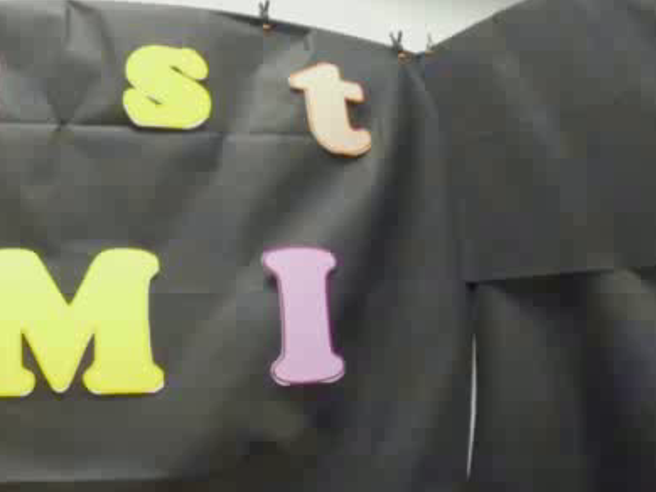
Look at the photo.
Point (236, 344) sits 958 millimetres from the camera.
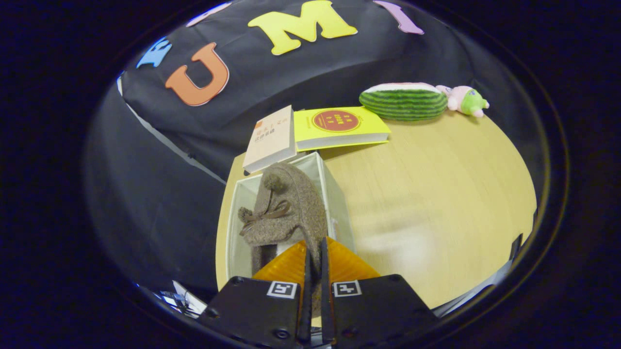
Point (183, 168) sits 679 millimetres from the camera.
